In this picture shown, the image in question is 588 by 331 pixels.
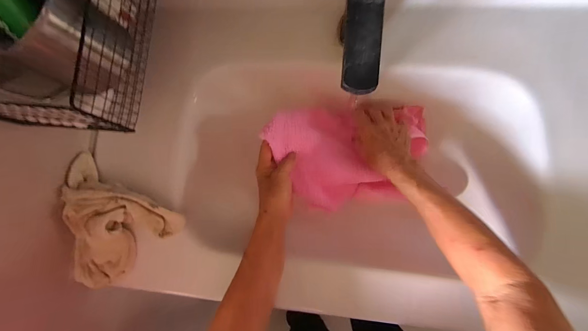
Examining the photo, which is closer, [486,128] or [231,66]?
[486,128]

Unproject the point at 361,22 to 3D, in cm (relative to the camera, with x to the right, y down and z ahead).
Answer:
(7.7, -16.3, 32.3)

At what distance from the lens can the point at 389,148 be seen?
1.376ft

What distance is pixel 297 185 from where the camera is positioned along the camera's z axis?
457mm

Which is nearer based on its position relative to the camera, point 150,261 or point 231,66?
point 150,261

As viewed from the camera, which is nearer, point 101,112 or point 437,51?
point 101,112

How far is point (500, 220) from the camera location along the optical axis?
1.381ft

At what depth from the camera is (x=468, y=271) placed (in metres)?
0.315

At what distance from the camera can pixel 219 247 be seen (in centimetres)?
54.5

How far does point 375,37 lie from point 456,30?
0.182m

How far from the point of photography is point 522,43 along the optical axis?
40.3cm

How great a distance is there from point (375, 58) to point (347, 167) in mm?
199

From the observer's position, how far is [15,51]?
24.7cm

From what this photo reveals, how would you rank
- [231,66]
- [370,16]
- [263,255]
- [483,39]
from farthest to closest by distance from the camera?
1. [231,66]
2. [483,39]
3. [263,255]
4. [370,16]

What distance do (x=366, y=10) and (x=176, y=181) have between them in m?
0.354

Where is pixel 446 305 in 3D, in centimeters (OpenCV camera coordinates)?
(19.5, 17.9, 36.3)

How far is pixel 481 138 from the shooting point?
1.427 feet

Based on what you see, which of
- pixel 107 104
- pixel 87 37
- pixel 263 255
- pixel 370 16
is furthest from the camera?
pixel 263 255

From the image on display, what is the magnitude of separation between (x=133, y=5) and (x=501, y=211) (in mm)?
555

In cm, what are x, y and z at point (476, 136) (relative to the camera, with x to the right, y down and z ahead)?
(28.3, -4.5, 44.1)

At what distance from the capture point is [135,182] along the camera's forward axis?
44.3 cm

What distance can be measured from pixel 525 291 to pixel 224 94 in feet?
1.610

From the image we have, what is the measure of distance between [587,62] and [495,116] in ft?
0.415
